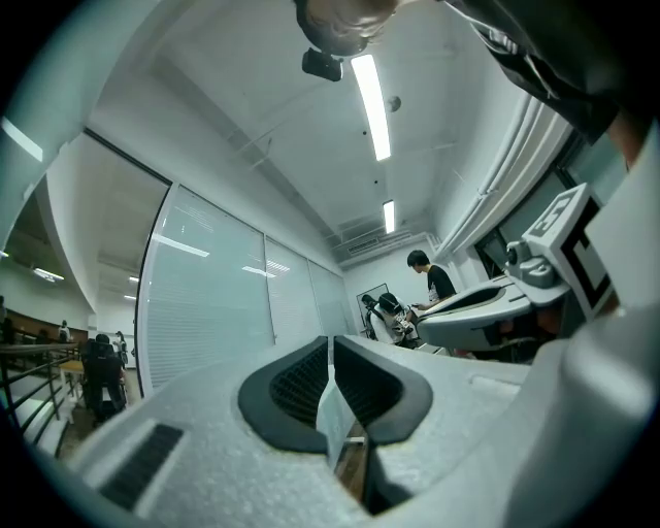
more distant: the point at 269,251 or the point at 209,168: The point at 269,251
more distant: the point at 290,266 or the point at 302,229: The point at 302,229
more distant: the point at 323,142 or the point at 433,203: The point at 433,203
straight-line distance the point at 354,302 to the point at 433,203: 9.1 ft
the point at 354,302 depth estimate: 11.1 ft
